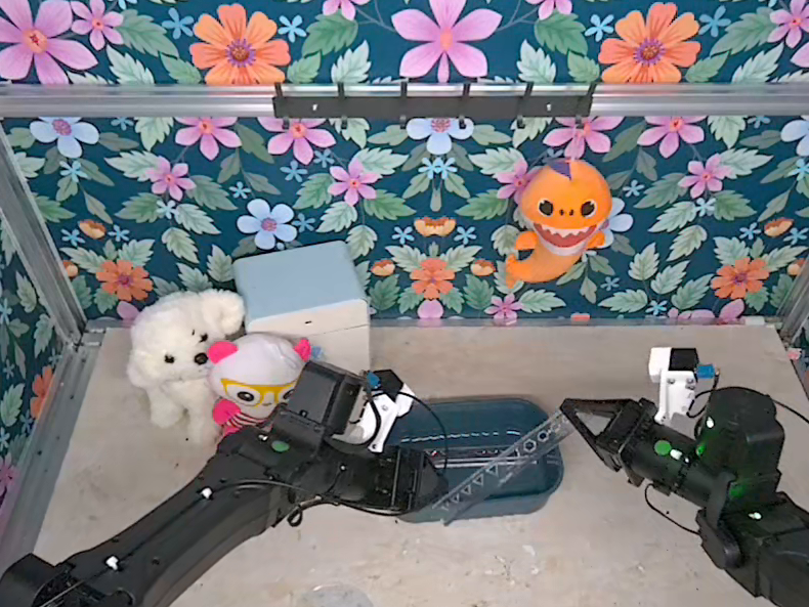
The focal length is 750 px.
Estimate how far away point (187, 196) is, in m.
1.081
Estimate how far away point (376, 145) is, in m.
1.027
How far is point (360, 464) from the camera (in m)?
0.749
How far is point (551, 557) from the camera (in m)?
0.972
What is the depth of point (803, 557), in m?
0.588
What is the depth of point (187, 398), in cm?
103.2
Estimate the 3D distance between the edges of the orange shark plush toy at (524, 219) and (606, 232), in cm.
11.2
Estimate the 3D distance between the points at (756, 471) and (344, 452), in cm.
37.5
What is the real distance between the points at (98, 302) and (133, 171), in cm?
27.6
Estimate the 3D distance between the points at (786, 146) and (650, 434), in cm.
54.6
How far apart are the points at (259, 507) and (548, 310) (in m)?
0.782
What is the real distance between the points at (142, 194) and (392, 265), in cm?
38.4
